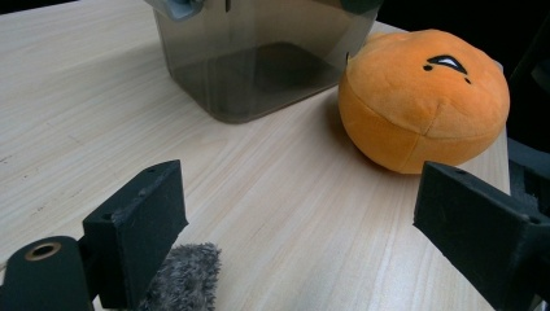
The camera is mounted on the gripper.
the spot at column 483, row 175 depth estimate ... 260 millimeters
the spot at column 441, row 287 camera depth ... 178 millimeters
straight-line distance the spot at column 25, row 183 to the spot at column 99, row 143 ... 54 millimeters
